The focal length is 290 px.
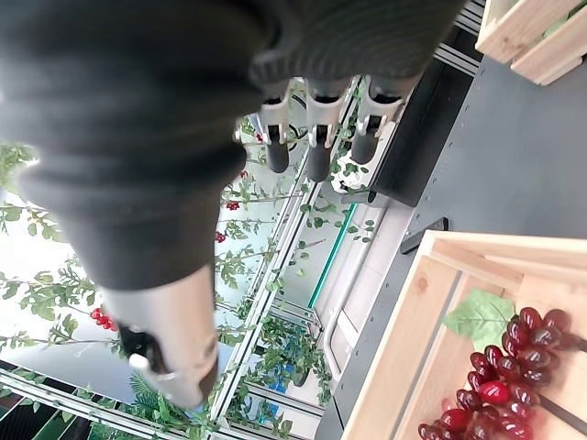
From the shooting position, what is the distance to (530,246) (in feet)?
0.75

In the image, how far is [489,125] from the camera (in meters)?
0.58

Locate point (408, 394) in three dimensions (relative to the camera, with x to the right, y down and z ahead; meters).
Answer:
(0.167, 0.208, 0.375)

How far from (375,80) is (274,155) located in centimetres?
7.6

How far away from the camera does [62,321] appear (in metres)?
1.05

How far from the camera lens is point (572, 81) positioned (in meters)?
0.42

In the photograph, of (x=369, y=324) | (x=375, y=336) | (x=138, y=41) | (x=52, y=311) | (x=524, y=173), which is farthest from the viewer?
(x=52, y=311)

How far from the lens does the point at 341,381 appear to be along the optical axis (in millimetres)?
781

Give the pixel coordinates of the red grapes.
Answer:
[495, 384]

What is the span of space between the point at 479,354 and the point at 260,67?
392mm

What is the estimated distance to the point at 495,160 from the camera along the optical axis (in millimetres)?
523

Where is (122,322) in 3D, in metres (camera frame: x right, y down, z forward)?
(-0.035, 0.020, 0.065)

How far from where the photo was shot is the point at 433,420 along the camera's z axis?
0.38 meters

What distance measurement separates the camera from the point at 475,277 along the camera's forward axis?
0.38 meters

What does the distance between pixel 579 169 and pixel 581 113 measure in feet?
0.31

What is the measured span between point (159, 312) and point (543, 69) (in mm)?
654

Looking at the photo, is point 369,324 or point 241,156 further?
point 369,324

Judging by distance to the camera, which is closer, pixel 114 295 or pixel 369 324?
pixel 114 295
